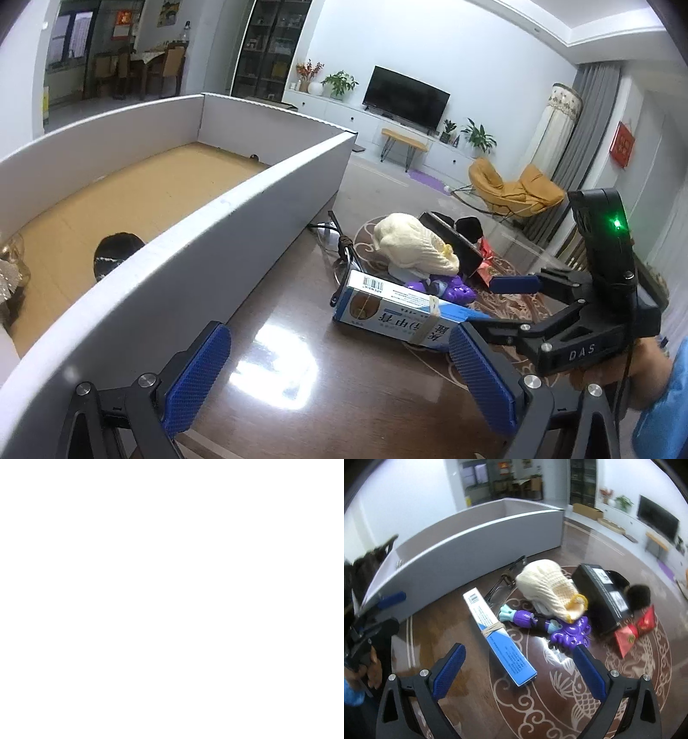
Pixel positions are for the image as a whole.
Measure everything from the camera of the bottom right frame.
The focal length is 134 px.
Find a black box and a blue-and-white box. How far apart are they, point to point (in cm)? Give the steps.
Black box: at (602, 592), depth ≈ 14.9 cm
Blue-and-white box: at (499, 635), depth ≈ 13.5 cm
Gap in the image plane ≈ 13.8 cm
Depth gap = 14.9 - 13.5 = 1.4 cm
Total distance = √(gap in the image plane² + depth gap²) = √(13.8² + 1.4²) = 13.9 cm
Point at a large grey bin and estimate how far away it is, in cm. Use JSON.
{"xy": [477, 545], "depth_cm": 18.5}
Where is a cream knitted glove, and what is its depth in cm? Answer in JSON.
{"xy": [551, 590], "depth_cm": 15.0}
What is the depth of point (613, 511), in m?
1.589
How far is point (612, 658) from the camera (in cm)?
14.3
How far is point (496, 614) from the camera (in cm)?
19.4
